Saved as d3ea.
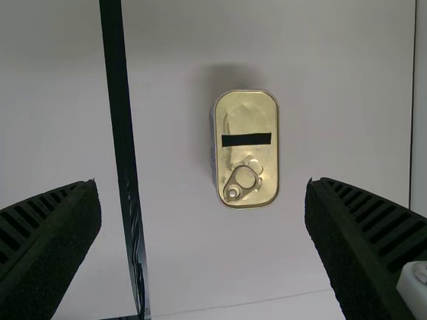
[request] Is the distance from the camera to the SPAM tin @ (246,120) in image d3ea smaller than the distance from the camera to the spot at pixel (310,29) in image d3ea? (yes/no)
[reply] Yes.
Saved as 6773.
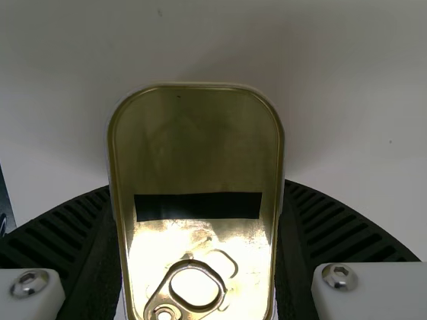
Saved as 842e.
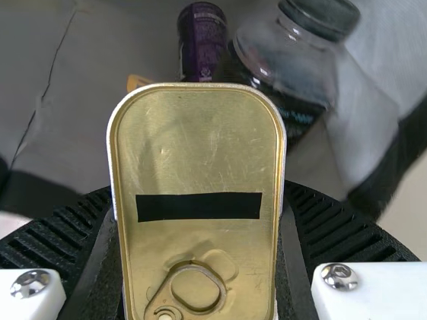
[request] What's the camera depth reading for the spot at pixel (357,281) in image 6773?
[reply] 0.060 meters.
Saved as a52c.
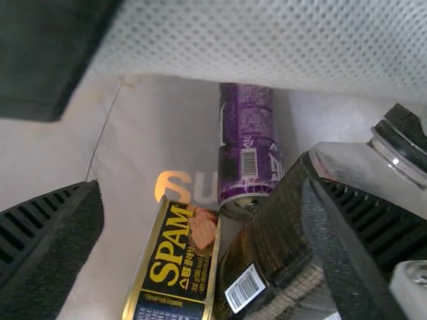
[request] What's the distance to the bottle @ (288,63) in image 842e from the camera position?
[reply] 0.170 meters.
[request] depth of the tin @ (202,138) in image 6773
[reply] 0.089 meters.
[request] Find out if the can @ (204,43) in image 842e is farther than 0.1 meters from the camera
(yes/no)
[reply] Yes.
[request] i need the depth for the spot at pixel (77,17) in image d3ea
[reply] 0.268 meters.
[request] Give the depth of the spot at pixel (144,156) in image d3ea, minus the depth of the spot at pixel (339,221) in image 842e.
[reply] 0.201 meters.
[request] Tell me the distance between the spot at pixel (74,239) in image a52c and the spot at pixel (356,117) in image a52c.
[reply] 0.271 meters.
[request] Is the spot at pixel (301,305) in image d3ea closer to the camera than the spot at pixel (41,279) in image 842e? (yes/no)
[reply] No.
